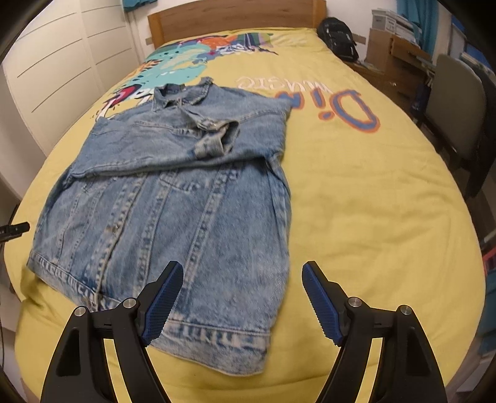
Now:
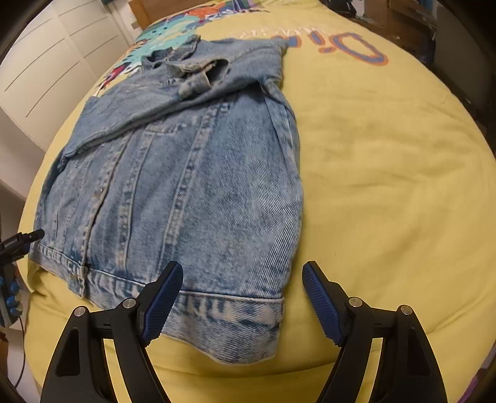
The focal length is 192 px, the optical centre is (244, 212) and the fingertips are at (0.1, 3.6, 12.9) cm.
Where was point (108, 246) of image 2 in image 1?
[124, 280]
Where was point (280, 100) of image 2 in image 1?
[280, 177]
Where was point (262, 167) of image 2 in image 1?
[261, 239]
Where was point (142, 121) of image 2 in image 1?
[156, 168]
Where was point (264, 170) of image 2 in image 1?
[263, 243]
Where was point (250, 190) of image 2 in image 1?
[251, 255]
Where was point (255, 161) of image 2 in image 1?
[257, 234]
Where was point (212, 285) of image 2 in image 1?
[221, 322]
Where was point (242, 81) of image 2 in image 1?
[251, 154]
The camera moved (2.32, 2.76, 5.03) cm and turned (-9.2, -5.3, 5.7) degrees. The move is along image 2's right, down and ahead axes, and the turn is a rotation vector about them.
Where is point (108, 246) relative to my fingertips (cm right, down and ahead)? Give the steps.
Match in image 1: (124, 280)
Lens distortion: too large to triangulate
Depth ≈ 15.4 cm
Right of the camera ≈ -13.6 cm
Down from the camera ≈ 3.4 cm
From the fingertips = (right, down, depth) − fingertips = (-13.6, 3.4, 15.4) − (0.1, 3.6, 12.9) = (-13.7, -0.2, 2.5) cm
Between the fingers? no
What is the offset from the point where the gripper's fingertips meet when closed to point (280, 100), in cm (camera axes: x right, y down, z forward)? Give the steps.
Match in image 1: (280, 177)
Lens distortion: too large to triangulate
Depth ≈ 16.5 cm
Right of the camera ≈ 3.6 cm
Down from the camera ≈ -11.1 cm
From the fingertips = (right, down, depth) − fingertips = (3.6, -11.1, 16.5) − (0.1, 3.6, 12.9) = (3.5, -14.7, 3.6) cm
Between the fingers? no
